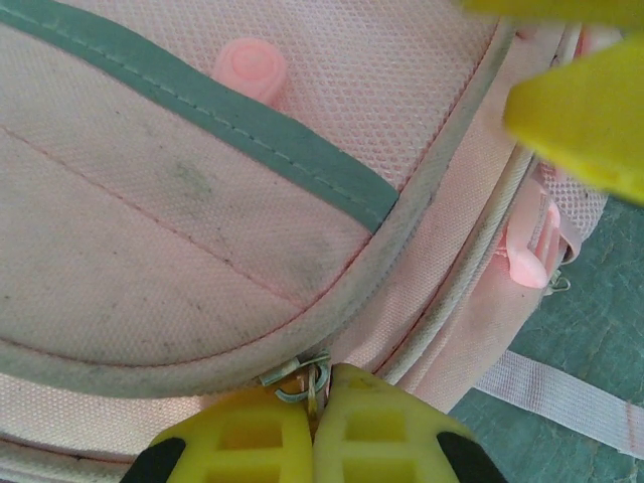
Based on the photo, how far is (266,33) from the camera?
3.87 inches

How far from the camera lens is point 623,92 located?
0.097 meters

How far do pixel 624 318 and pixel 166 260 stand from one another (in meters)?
0.266

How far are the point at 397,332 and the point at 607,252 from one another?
0.678 ft

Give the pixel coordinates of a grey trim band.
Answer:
(252, 126)

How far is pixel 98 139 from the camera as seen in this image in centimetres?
8.6

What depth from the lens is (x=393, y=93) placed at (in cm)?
10.1

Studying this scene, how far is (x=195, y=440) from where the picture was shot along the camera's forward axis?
0.204 feet

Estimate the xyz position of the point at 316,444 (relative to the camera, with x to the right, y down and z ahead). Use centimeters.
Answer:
(0.0, 3.1, 6.1)

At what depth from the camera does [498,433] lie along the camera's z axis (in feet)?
0.625

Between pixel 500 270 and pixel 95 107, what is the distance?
135mm

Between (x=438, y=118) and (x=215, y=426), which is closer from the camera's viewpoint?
(x=215, y=426)

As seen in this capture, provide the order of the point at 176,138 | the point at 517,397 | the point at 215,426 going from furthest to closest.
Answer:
the point at 517,397 → the point at 176,138 → the point at 215,426

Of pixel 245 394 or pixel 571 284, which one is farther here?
pixel 571 284

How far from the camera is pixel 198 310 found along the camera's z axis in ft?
0.263

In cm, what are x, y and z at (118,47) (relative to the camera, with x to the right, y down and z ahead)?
(-4.5, -4.4, 8.9)

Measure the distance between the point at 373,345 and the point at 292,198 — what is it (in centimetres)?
5.3

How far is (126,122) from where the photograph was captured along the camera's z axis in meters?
0.087
